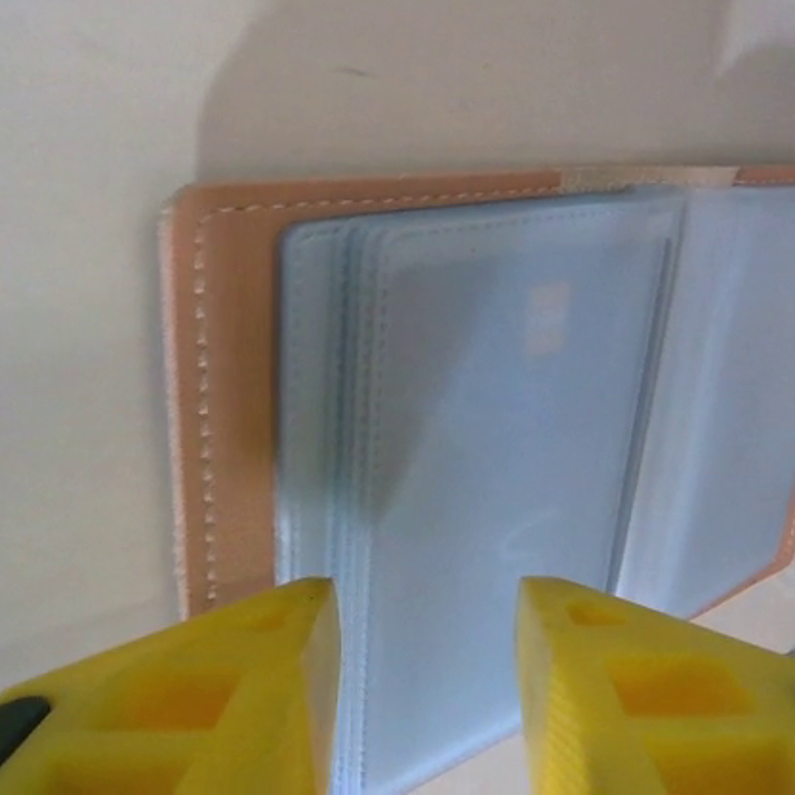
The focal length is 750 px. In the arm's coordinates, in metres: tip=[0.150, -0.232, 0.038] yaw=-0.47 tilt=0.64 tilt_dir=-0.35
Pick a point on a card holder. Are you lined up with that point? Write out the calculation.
Card holder: at (529, 433)
Spot straight below the gripper: (372, 563)
Offset right in the picture ≈ 0.027 m
Offset up in the picture ≈ 0.011 m
Picture right, in the arm's axes = (cos(yaw), sin(yaw)) = (cos(-0.47), sin(-0.47)) = (0.892, -0.453)
Picture up, in the arm's axes = (-sin(yaw), cos(yaw)) = (0.453, 0.892)
Move = offset right * picture right + offset up * picture up = 0.027 * (0.892, -0.453) + 0.011 * (0.453, 0.892) = (0.029, -0.002) m
Target = tip + move = (0.150, -0.232) + (0.029, -0.002) = (0.179, -0.234) m
Distance to move = sqrt(0.029^2 + (-0.002)^2) = 0.029 m
Lined up (within 0.02 m)? 0.029 >= 0.02, so no
